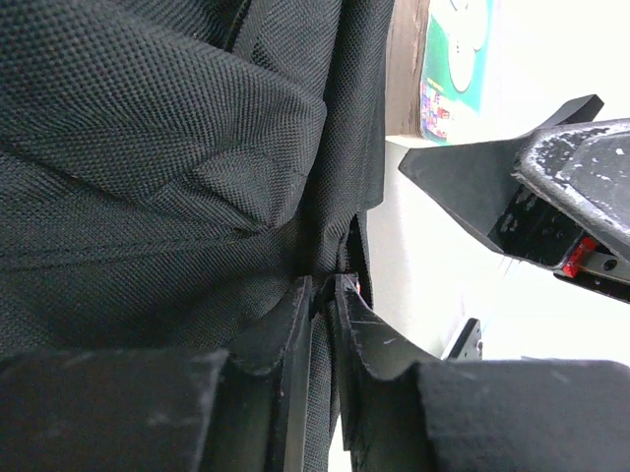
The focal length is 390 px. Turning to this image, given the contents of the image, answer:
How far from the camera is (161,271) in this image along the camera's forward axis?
4.35 inches

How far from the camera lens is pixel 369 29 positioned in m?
0.12

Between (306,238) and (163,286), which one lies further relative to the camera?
(306,238)

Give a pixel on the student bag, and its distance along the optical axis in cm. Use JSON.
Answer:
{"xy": [148, 147], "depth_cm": 8.3}

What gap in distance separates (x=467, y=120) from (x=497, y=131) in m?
0.17

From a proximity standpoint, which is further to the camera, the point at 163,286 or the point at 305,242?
the point at 305,242

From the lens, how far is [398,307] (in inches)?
12.13

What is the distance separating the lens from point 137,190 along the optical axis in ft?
0.29

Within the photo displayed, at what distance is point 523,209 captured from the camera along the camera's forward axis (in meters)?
0.21

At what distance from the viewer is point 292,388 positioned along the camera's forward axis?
6.4cm

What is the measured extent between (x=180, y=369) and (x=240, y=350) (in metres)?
0.05

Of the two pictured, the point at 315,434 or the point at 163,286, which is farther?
the point at 315,434

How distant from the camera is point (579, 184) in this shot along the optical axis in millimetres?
104

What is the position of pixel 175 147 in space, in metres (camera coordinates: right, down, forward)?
(-0.032, -0.020, 0.086)

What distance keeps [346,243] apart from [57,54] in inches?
4.46

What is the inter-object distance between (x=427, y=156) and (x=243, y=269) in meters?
0.12

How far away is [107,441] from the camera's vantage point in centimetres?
3.0

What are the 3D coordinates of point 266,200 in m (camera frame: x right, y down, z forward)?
(-0.016, -0.011, 0.115)
